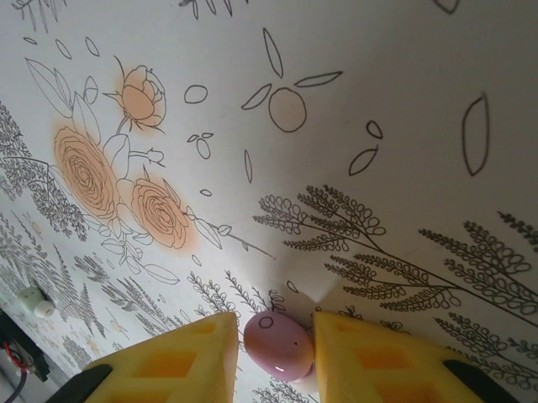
left-right and up-down from the gripper's centerline to the pinkish-purple earbud at (277,344): right: 0.1 centimetres, down: 0.2 centimetres
required lateral move for the pale whitish earbud at (35,303): left
lens-to-pinkish-purple earbud at (277,344) distance: 9.0 centimetres
the pale whitish earbud at (35,303) along-axis distance ahead of gripper: 11.7 centimetres
